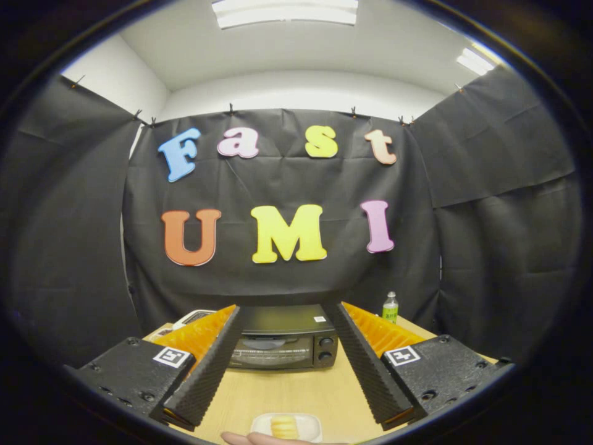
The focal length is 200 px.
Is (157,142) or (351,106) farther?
(351,106)

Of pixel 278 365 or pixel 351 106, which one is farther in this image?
pixel 351 106

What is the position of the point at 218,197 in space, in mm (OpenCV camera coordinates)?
(-393, -148, 964)

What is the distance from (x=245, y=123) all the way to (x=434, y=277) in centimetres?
154.4

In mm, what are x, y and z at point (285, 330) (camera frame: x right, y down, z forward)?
(-26, 324, 458)

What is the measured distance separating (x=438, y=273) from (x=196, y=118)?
188.7 centimetres

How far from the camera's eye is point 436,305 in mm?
875

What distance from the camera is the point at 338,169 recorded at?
1078 mm

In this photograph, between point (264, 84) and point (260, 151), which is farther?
point (264, 84)

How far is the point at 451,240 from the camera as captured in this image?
86.3cm

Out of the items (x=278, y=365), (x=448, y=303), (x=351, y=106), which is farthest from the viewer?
(x=351, y=106)

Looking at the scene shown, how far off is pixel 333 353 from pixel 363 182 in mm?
943

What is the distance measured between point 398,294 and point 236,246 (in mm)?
862

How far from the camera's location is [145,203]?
0.88 metres

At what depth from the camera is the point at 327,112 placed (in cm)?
118.2

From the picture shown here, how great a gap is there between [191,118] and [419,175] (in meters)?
1.56

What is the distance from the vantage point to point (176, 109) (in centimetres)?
119.7

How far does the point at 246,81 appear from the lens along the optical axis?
4.390 ft

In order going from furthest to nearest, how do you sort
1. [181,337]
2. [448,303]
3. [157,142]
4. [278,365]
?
[157,142] → [448,303] → [278,365] → [181,337]

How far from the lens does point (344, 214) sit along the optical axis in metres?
1.00

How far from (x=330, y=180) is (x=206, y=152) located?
72.7 centimetres

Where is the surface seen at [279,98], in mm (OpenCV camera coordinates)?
(-116, -1071, 1248)

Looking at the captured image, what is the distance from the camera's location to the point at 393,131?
1.17 meters
